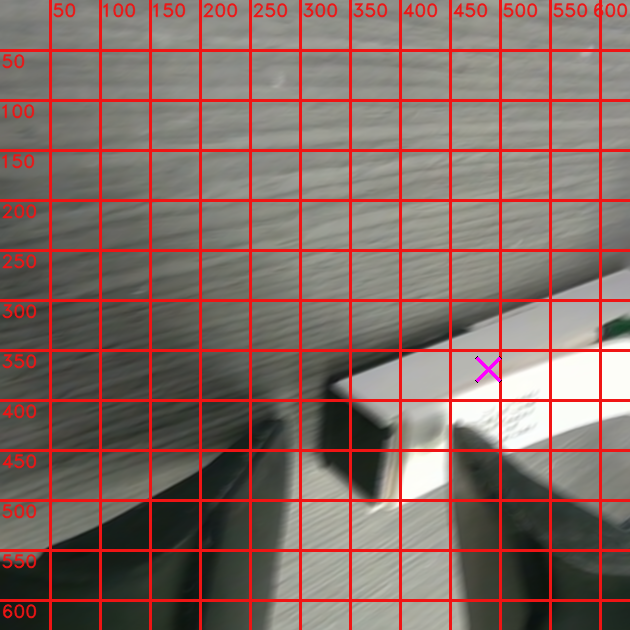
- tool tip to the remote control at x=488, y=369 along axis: 2 cm
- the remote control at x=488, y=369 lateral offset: Right 3 cm
